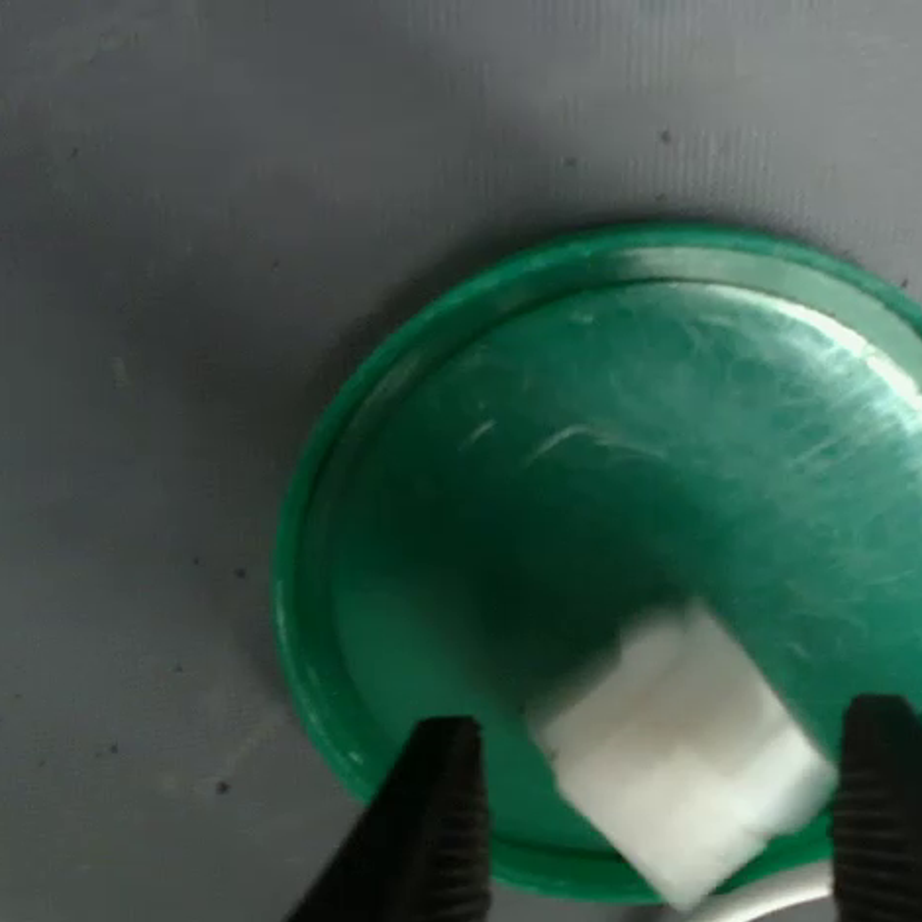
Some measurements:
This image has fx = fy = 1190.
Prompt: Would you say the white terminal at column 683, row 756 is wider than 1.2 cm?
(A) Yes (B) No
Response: A

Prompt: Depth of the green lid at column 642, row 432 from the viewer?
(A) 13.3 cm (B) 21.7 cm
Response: A

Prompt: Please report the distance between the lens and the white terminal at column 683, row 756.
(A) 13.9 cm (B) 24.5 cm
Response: A

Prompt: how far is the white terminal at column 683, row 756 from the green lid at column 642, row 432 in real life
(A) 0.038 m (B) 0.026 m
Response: A

